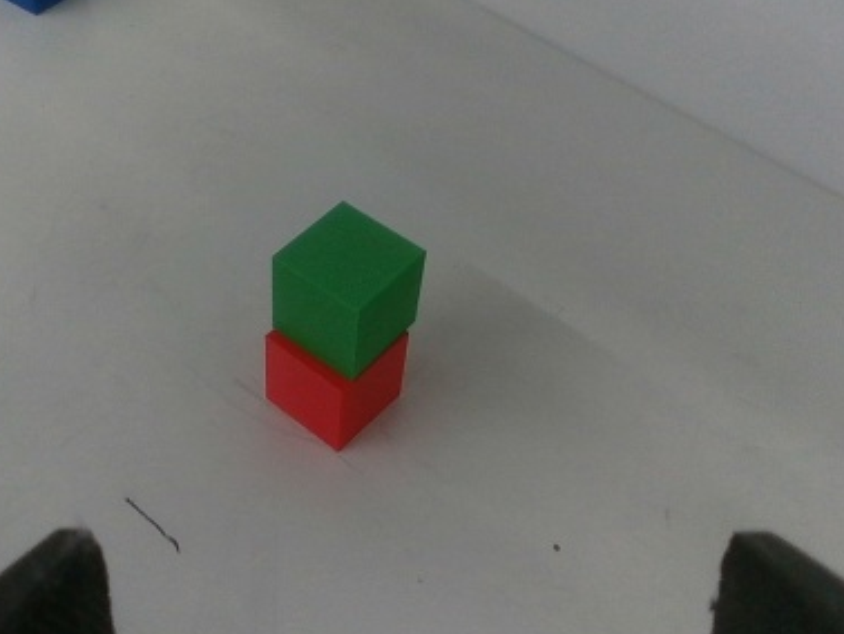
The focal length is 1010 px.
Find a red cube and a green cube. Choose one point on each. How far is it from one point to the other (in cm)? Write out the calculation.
Red cube: pixel (333, 402), depth ≈ 47.2 cm
Green cube: pixel (349, 264), depth ≈ 43.2 cm
Gap in the image plane ≈ 6.3 cm
Depth gap = 47.2 − 43.2 = 4.0 cm
Distance = √(gap in the image plane² + depth gap²) = √(6.3² + 4.0²) = 7.5 cm
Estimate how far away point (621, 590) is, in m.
0.46
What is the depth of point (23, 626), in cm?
9.1
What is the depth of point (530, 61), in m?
0.73
